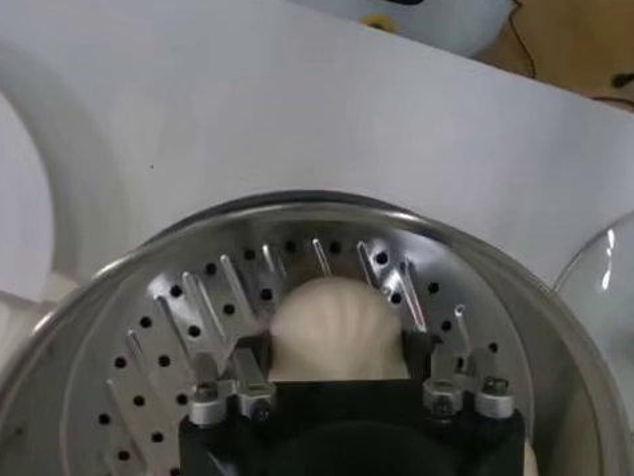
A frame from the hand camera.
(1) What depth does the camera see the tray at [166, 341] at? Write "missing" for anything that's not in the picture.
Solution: roughly 9.7 in
